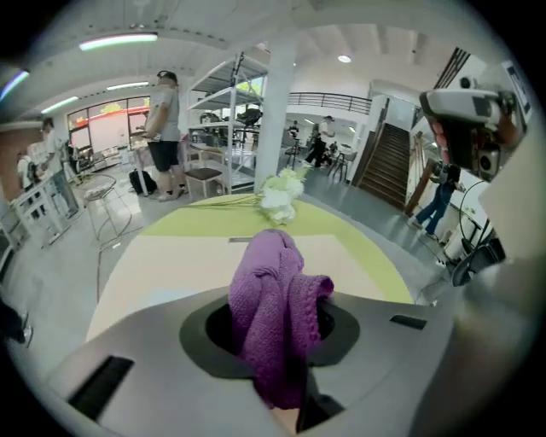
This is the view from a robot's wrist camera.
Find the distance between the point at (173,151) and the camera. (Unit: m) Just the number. 1.39
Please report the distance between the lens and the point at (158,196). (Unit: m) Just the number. 1.57
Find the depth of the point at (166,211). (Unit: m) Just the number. 1.35
